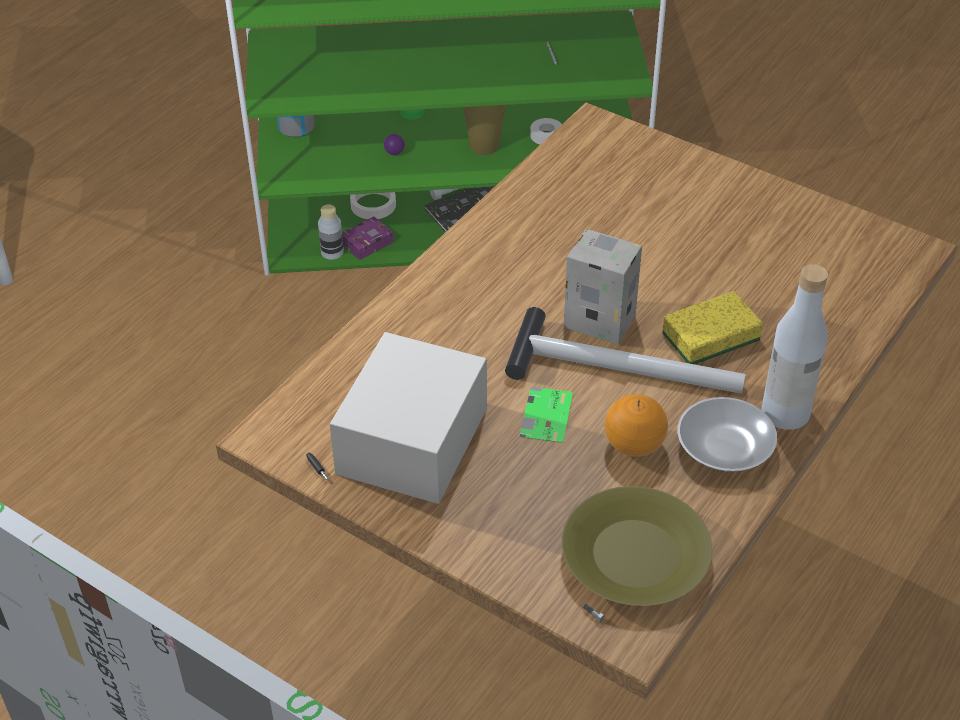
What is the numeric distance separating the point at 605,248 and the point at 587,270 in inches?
1.52

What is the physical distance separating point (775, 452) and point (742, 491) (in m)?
0.077

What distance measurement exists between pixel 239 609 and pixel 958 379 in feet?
4.624

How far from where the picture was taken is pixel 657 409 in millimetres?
1772

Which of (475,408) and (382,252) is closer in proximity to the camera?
(475,408)

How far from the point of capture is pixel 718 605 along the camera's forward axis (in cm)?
247.4

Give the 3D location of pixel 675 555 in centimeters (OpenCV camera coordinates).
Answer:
(22.2, 22.2, 169.4)

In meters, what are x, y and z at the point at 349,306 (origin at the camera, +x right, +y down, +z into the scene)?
(-0.261, -0.107, 2.990)

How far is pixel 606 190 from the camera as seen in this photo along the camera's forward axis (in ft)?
7.104

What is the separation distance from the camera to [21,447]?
272.8 cm

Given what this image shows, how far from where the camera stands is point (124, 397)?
2815mm

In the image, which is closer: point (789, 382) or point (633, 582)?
point (633, 582)

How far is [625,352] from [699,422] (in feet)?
0.449

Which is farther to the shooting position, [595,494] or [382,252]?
[382,252]

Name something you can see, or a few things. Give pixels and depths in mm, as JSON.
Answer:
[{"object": "card", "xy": [546, 414], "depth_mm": 1853}, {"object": "bottle", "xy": [797, 354], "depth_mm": 1744}]

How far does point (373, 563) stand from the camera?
253.8 cm

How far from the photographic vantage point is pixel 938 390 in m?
2.818

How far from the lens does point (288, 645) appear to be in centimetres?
242.3
